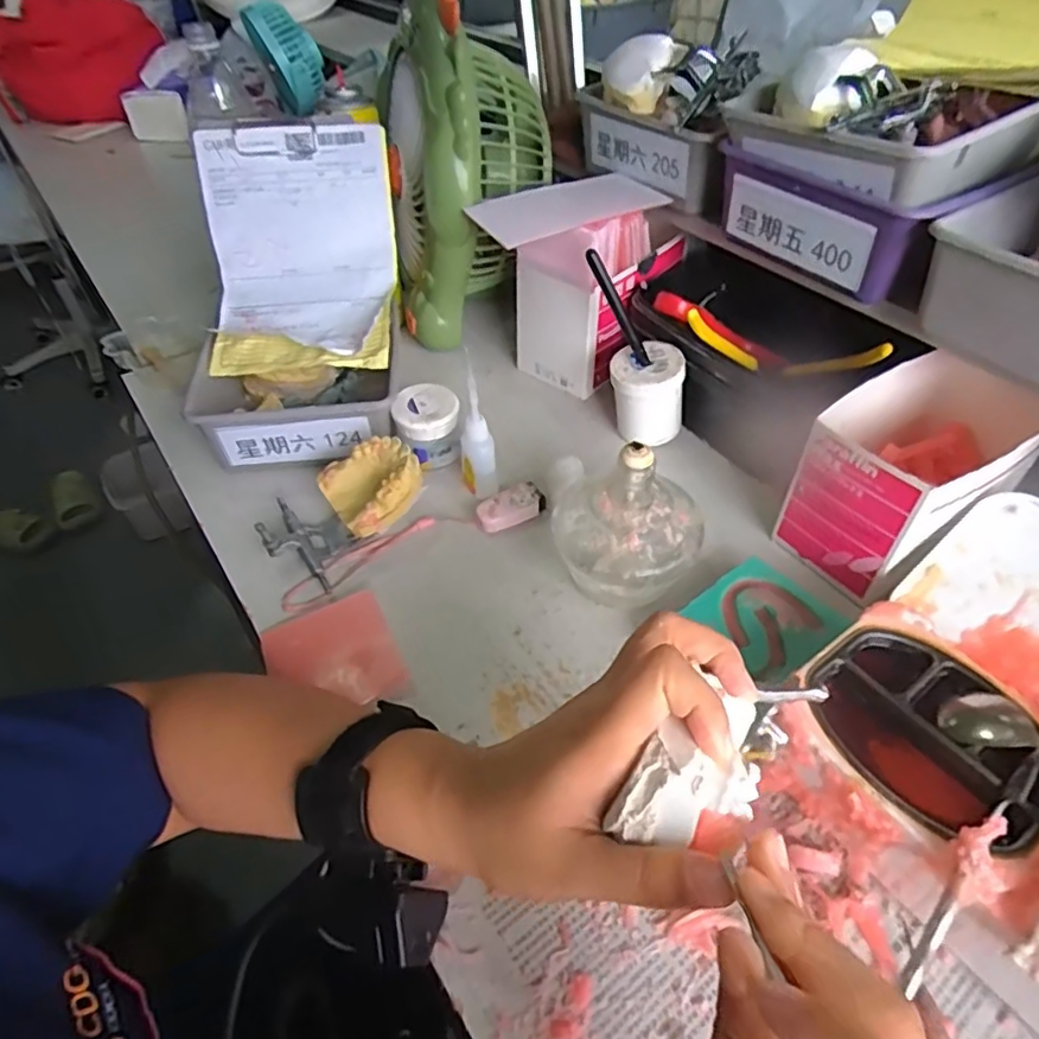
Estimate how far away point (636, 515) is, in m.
0.376
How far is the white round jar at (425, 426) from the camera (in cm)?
51.8
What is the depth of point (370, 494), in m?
0.447
